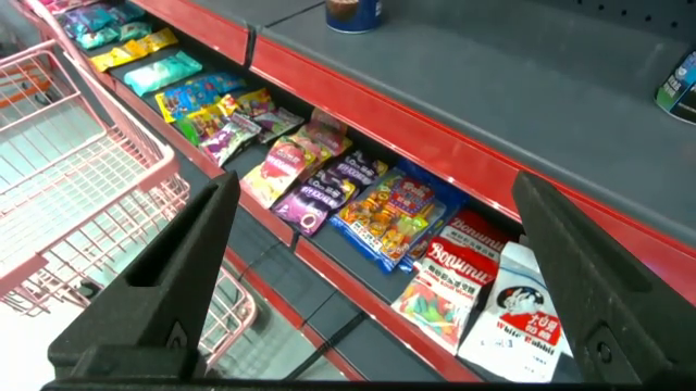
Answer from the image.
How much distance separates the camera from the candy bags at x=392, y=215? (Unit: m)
0.706 m
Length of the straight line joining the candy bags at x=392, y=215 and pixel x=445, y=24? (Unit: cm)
36.9 cm
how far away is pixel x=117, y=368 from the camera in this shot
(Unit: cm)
6.2 cm
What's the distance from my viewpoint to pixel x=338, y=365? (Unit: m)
0.989 m
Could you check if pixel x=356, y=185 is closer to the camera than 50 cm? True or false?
false
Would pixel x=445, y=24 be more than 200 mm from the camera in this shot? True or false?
true
